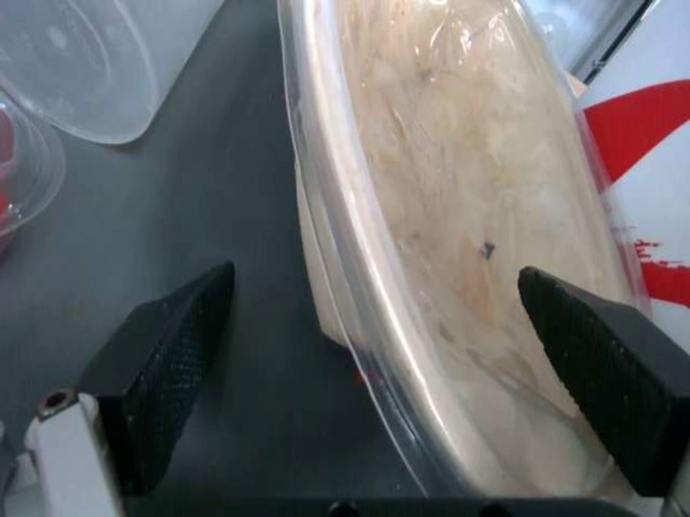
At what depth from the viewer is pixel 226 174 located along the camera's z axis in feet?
0.461

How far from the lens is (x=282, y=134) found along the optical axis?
158 mm

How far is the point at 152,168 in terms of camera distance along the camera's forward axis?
12.9 cm

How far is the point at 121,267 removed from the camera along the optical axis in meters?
0.114

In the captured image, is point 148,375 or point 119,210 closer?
point 148,375

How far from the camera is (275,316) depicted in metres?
0.130

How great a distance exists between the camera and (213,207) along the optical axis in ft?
0.439

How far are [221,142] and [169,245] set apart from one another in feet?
0.135

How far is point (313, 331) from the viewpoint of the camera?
0.134 metres

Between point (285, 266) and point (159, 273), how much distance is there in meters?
0.044

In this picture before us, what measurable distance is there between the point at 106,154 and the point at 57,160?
0.014 metres

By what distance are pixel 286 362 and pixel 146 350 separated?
56 millimetres

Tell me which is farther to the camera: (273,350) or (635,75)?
(635,75)

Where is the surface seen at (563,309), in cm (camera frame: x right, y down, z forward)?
(6.2, 1.1, 9.9)

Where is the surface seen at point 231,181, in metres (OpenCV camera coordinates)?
(-0.047, -0.024, 0.140)

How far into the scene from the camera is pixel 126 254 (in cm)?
11.6

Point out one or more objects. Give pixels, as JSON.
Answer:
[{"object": "tan clear-lidded bowl", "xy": [461, 216]}]

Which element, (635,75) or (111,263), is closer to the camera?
(111,263)
